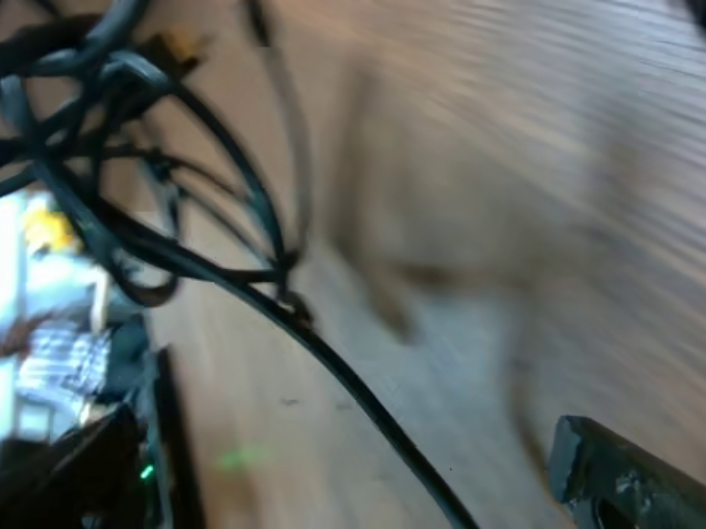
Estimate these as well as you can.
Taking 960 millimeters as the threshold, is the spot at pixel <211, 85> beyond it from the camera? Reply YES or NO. NO
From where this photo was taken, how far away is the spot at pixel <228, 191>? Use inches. From the viewpoint of this photo, the spot at pixel <228, 191> is 14.7 inches away.
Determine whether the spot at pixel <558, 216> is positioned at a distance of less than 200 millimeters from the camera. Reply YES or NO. YES
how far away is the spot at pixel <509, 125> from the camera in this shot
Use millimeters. The camera is separated from the spot at pixel <509, 125> by 149 millimeters.
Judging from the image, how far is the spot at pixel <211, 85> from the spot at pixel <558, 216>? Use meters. The distance from the spot at pixel <211, 85> to the spot at pixel <558, 216> is 0.390 meters.
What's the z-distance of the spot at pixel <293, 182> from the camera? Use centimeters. Relative to the camera, the spot at pixel <293, 182> sits at a depth of 27.6 centimeters.
